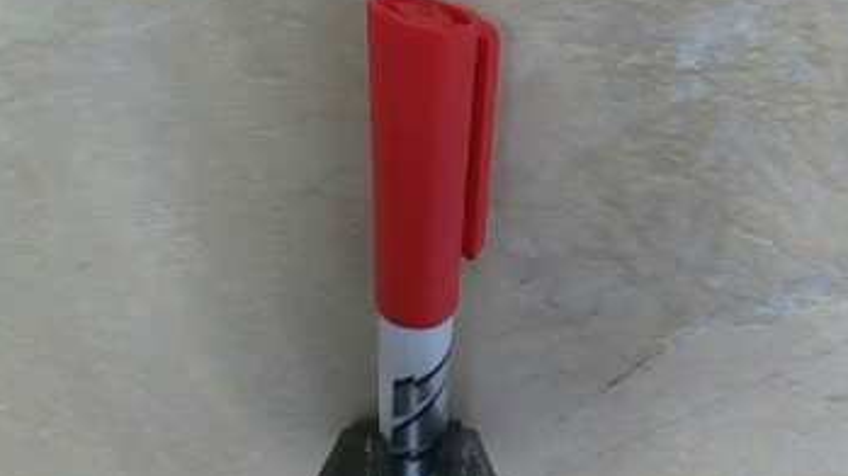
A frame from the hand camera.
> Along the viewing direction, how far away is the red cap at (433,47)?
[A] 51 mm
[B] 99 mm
B
